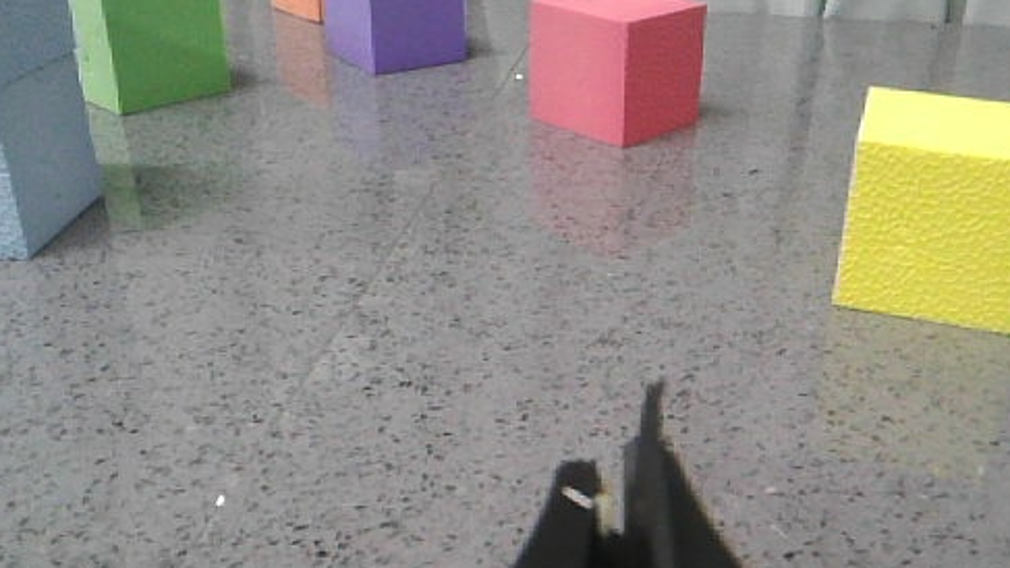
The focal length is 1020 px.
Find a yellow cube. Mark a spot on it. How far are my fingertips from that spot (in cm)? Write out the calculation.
Where the fingertips would meet: pixel (627, 535), depth ≈ 11.7 cm
Yellow cube: pixel (955, 175), depth ≈ 31.5 cm
Ahead = object depth - fingertip depth = 31.5 - 11.7 = 19.8 cm
Right of the fingertips ≈ 10.6 cm
Down from the fingertips ≈ -5.7 cm
Straight-line distance = sqrt(ahead^2 + right^2 + down^2) = sqrt(19.8^2 + 10.6^2 + (-5.7)^2) = 23.2 cm
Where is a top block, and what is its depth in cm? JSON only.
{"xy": [7, 5], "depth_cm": 34.0}
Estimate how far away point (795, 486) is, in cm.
25.8
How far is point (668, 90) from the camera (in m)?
0.49
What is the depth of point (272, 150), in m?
0.46
